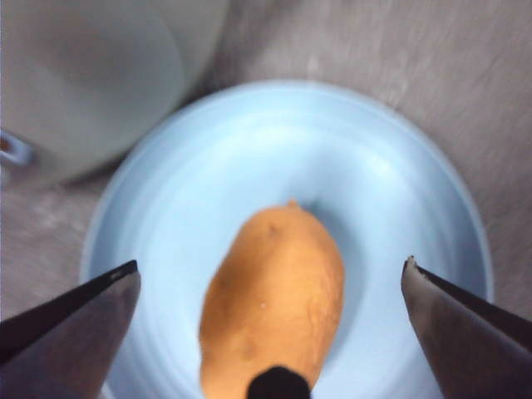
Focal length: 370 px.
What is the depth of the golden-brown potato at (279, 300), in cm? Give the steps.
Real span ≈ 5.9 cm
Edges: (204, 300), (342, 300)
Span in pixels = 342 − 204 = 138 px
Depth = focal length × real span ÷ span in pixels = 370 × 5.9 ÷ 138 = 15.8 cm
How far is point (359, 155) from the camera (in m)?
0.212
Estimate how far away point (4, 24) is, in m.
0.122
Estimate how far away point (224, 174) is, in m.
0.221
